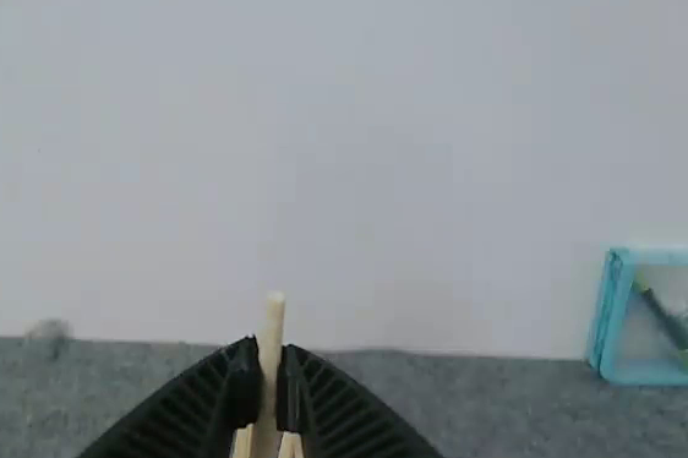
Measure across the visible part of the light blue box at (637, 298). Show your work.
Actual span ≈ 12.3 cm
Edge pixels: (637, 249), (637, 385)
Span in pixels = 385 − 249 = 136 px
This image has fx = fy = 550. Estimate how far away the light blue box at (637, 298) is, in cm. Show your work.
Distance = focal length × actual span / span in pixels = 550 × 12.3 / 136 = 49.7 cm
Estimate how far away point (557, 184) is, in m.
0.45
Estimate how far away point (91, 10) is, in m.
0.39
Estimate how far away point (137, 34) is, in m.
0.40
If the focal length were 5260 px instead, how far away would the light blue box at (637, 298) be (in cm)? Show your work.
Distance = focal length × actual span / span in pixels = 5260 × 12.3 / 136 = 475.7 cm
